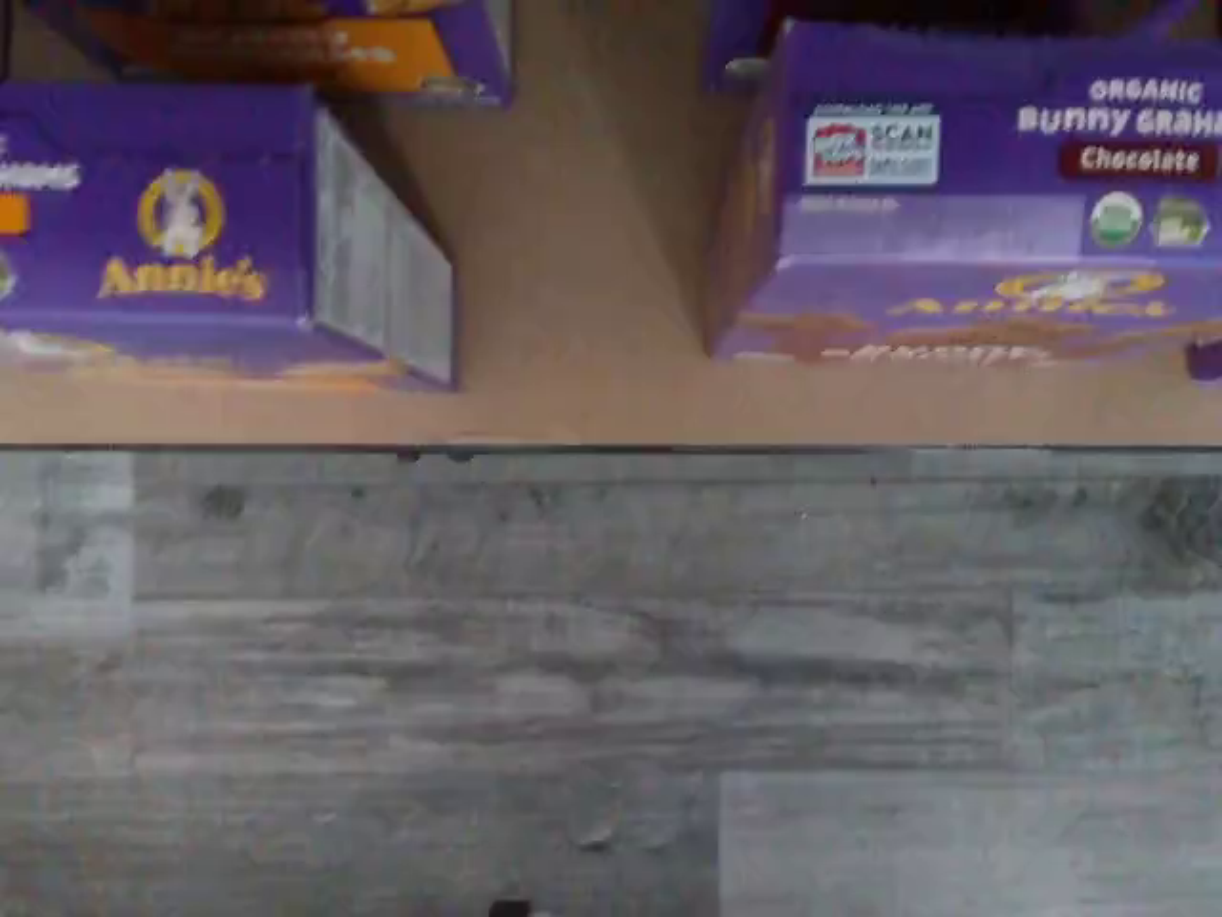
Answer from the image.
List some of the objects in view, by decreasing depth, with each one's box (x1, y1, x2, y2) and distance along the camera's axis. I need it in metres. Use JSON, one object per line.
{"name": "purple snack box", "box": [25, 0, 514, 107], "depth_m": 0.368}
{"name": "purple snack box", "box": [0, 84, 454, 390], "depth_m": 0.221}
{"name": "purple snack box", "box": [708, 25, 1222, 363], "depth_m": 0.221}

